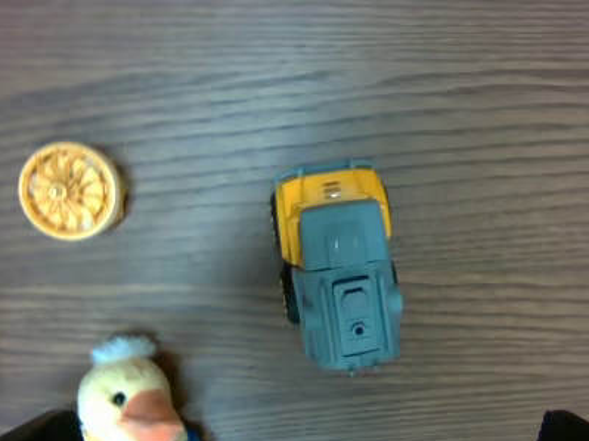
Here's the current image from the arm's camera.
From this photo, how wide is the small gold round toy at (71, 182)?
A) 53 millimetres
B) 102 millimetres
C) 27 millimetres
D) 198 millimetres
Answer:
A) 53 millimetres
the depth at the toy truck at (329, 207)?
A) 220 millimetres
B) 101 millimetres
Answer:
A) 220 millimetres
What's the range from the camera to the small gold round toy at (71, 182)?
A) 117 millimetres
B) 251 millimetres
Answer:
B) 251 millimetres
